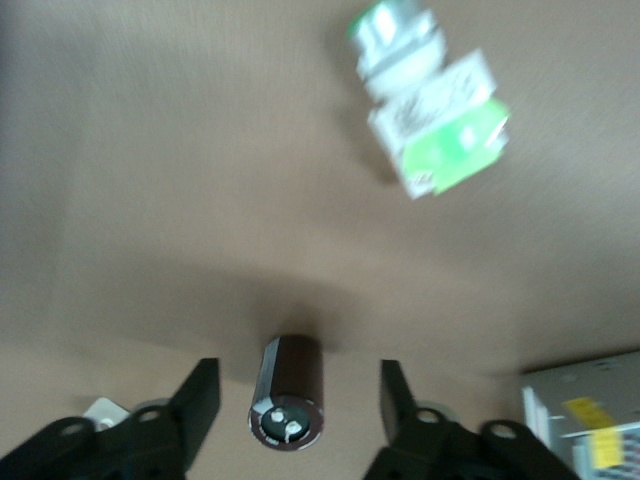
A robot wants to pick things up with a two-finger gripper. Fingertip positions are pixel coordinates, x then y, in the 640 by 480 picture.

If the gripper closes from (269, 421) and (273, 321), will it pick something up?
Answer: Yes

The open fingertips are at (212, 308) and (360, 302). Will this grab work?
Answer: No

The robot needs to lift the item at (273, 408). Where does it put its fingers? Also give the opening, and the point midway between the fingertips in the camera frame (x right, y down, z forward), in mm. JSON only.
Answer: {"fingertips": [[236, 369], [346, 381]], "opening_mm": 51, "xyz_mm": [-15, 60, 177]}

